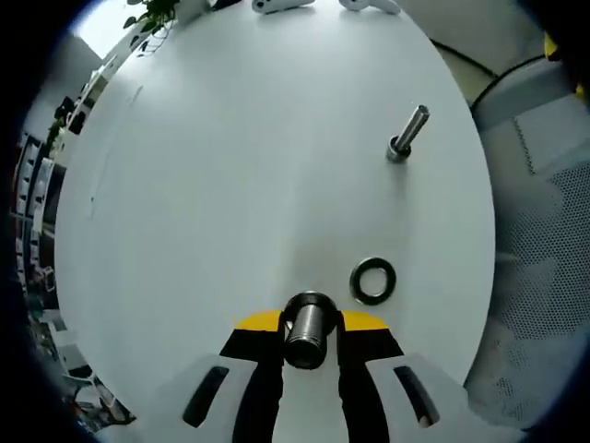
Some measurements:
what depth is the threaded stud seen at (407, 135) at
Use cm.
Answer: ~11.6 centimeters
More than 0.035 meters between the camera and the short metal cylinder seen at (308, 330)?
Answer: Yes
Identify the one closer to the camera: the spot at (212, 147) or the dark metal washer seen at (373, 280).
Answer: The dark metal washer seen at (373, 280)
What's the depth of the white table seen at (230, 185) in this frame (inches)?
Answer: ~6.3 inches
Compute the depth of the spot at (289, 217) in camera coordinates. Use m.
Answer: ~0.151 meters
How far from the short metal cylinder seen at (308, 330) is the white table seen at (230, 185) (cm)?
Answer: ~13.3 centimeters
